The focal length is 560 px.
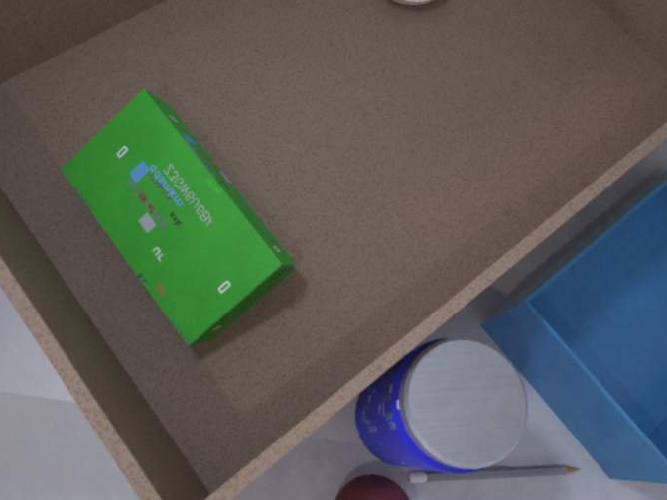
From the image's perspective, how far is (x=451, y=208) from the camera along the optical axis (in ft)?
1.64

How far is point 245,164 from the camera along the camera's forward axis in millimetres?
491

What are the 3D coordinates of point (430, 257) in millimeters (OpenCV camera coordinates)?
(83, 6, 482)

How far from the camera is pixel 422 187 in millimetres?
503

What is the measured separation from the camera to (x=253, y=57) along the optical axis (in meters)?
0.53

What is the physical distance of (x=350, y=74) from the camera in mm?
534

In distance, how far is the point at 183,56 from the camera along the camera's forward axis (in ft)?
1.71

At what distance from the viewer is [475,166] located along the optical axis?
51.7 centimetres

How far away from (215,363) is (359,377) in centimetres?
18.9

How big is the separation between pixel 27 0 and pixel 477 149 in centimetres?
39.8

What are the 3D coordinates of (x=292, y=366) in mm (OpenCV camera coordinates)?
(-32, 91, 437)

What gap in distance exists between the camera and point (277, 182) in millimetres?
488

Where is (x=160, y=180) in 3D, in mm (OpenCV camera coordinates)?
(-128, -52, 414)

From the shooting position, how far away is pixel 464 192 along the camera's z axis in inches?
19.93
